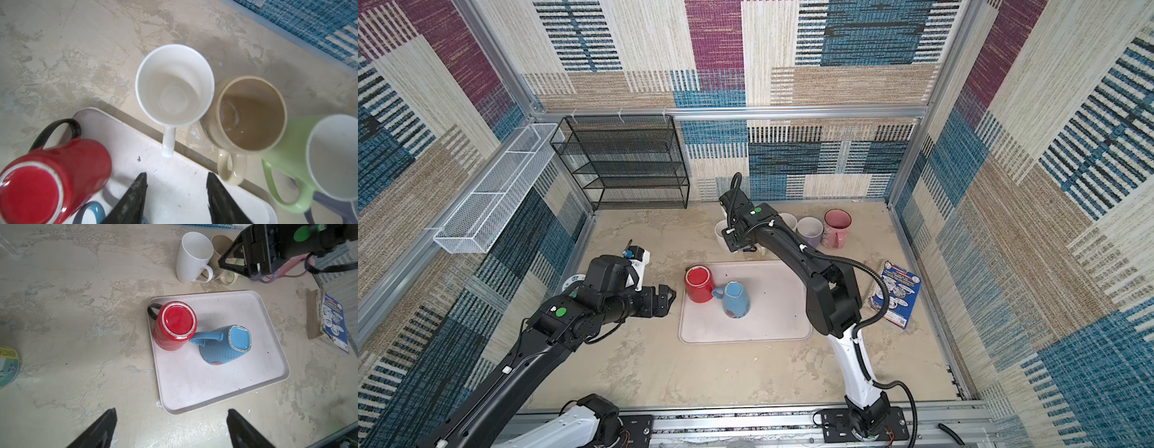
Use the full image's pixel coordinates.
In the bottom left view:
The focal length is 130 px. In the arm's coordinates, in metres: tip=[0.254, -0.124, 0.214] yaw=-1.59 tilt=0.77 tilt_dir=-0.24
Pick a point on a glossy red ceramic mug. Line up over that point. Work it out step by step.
Glossy red ceramic mug: at (175, 326)
Spot straight below the gripper: (155, 381)
Error right in the image ~ 0.027 m
Error up in the image ~ 0.098 m
Image right, in the arm's axes = (cos(yaw), sin(yaw)) = (cos(-1.59), sin(-1.59)) = (-0.019, -1.000)
Image up, in the arm's axes = (-sin(yaw), cos(yaw)) = (1.000, -0.019)
Move = error right * image right + error up * image up = 0.027 * (-0.019, -1.000) + 0.098 * (1.000, -0.019) = (0.097, -0.029) m
New position = tip + move = (0.254, -0.124) + (0.097, -0.029) = (0.351, -0.153) m
Distance to move = sqrt(0.097**2 + (-0.029)**2) = 0.101 m
Lined up before the move (within 0.02 m)? 0.101 >= 0.02, so no
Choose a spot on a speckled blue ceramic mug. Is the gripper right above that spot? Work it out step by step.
Speckled blue ceramic mug: at (225, 344)
Spot straight below the gripper: (155, 381)
Error right in the image ~ 0.128 m
Error up in the image ~ 0.068 m
Image right, in the arm's axes = (cos(yaw), sin(yaw)) = (cos(-1.59), sin(-1.59)) = (-0.019, -1.000)
Image up, in the arm's axes = (-sin(yaw), cos(yaw)) = (1.000, -0.019)
Move = error right * image right + error up * image up = 0.128 * (-0.019, -1.000) + 0.068 * (1.000, -0.019) = (0.066, -0.129) m
New position = tip + move = (0.254, -0.124) + (0.066, -0.129) = (0.320, -0.253) m
Distance to move = sqrt(0.066**2 + (-0.129)**2) = 0.145 m
Lined up (within 0.02 m)? 0.145 >= 0.02, so no
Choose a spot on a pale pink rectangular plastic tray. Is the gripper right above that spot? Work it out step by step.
Pale pink rectangular plastic tray: at (203, 388)
Spot straight below the gripper: (155, 381)
Error right in the image ~ 0.116 m
Error up in the image ~ -0.016 m
Image right, in the arm's axes = (cos(yaw), sin(yaw)) = (cos(-1.59), sin(-1.59)) = (-0.019, -1.000)
Image up, in the arm's axes = (-sin(yaw), cos(yaw)) = (1.000, -0.019)
Move = error right * image right + error up * image up = 0.116 * (-0.019, -1.000) + (-0.016) * (1.000, -0.019) = (-0.018, -0.116) m
New position = tip + move = (0.254, -0.124) + (-0.018, -0.116) = (0.236, -0.240) m
Distance to move = sqrt((-0.018)**2 + (-0.116)**2) = 0.117 m
Lined up (within 0.02 m)? 0.117 >= 0.02, so no
